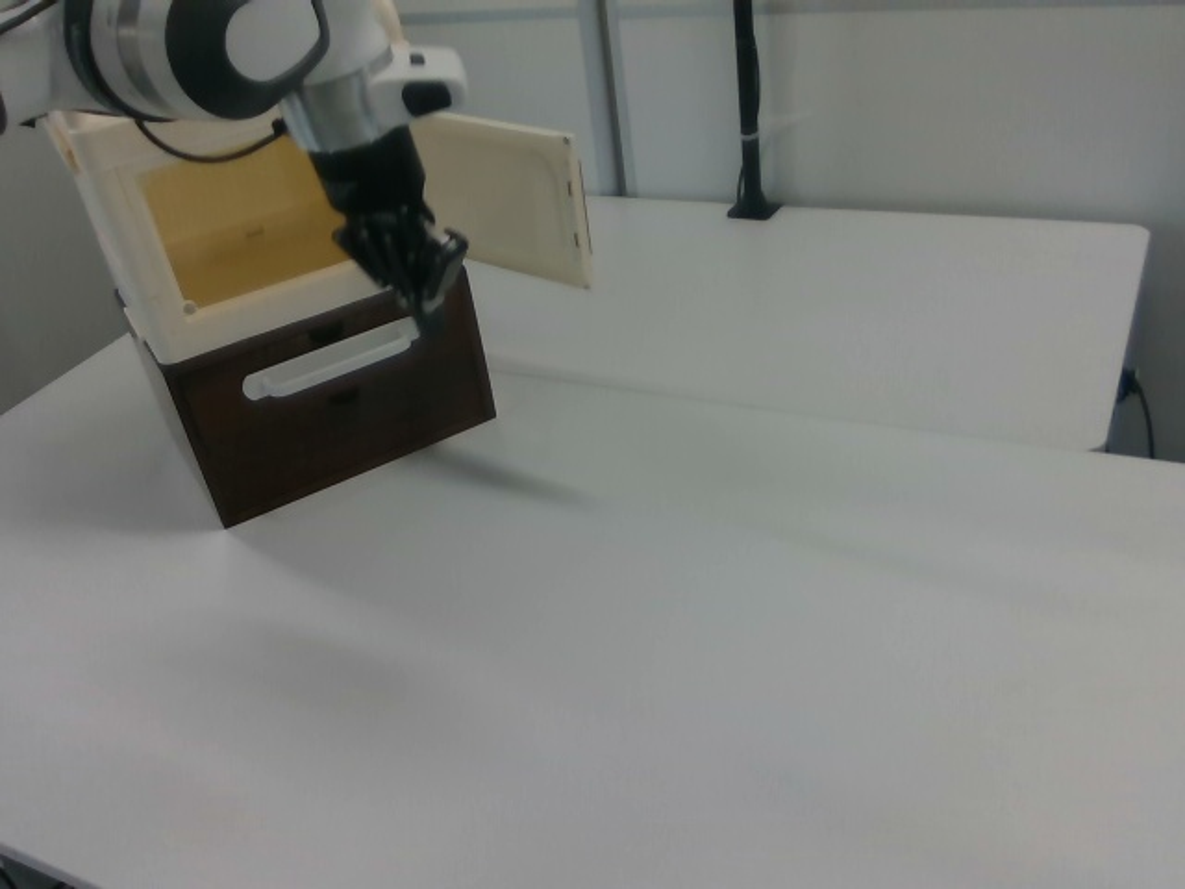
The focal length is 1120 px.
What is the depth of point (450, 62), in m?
0.783
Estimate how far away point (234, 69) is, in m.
0.660
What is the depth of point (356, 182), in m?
0.797
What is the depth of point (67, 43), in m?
0.694
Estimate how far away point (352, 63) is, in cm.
74.6
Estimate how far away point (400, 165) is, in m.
0.804
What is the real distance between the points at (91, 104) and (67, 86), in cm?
1.8
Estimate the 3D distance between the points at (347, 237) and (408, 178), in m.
0.103
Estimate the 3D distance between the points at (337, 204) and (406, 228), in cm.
5.2
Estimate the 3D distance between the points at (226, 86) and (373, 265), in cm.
24.3
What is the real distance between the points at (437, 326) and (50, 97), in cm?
31.8
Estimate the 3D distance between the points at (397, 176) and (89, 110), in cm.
20.3
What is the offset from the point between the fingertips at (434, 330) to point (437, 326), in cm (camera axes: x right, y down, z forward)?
0.6, -0.1, -1.9
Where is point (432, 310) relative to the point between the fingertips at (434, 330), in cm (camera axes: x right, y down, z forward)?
0.2, -1.3, -2.8
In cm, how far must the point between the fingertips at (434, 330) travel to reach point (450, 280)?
6.0
